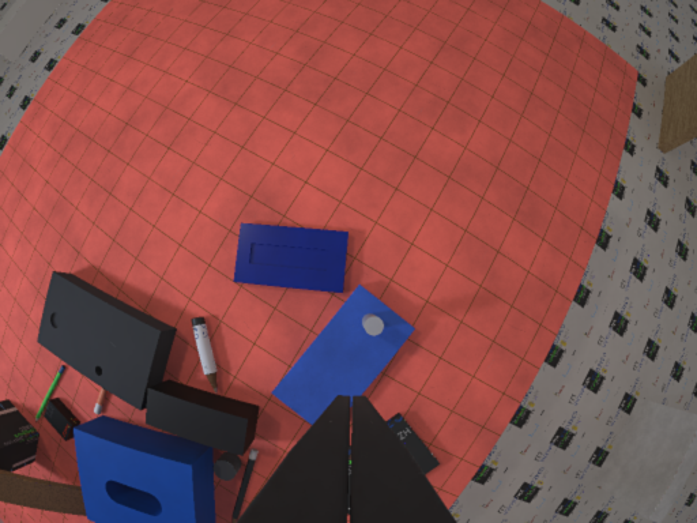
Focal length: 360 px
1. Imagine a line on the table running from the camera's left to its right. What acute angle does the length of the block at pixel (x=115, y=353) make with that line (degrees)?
19°
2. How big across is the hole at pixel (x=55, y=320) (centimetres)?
2 cm
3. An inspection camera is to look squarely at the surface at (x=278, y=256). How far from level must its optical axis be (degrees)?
90°
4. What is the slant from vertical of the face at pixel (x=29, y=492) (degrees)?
42°
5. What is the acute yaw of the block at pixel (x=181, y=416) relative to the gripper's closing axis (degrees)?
10°
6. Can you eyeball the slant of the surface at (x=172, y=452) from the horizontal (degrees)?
89°
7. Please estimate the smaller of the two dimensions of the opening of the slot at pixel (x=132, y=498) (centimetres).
4 cm
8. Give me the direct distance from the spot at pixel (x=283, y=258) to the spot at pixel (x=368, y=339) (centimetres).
13 cm
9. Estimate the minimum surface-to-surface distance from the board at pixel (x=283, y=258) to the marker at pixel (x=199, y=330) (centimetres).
6 cm
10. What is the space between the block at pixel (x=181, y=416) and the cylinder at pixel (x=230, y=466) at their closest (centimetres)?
3 cm
